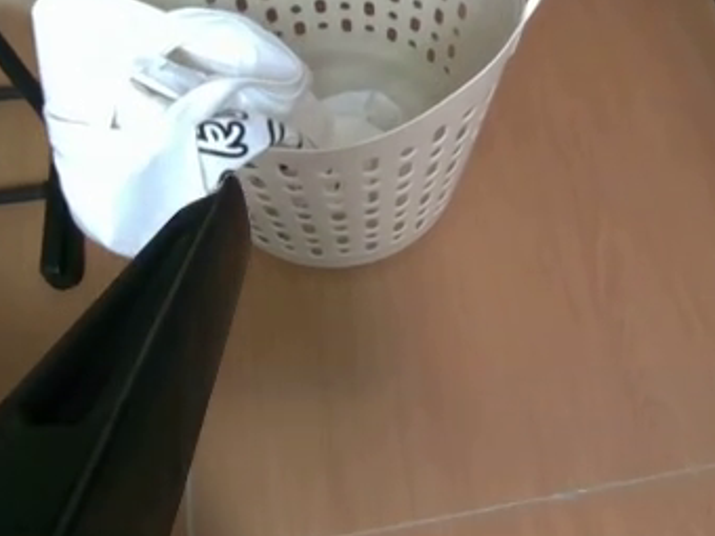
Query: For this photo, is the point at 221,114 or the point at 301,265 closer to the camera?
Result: point at 221,114
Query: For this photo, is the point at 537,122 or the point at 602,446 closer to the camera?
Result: point at 602,446
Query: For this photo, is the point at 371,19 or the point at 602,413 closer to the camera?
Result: point at 602,413
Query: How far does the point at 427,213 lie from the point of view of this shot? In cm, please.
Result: 73.9
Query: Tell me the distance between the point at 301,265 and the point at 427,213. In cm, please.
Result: 19.1
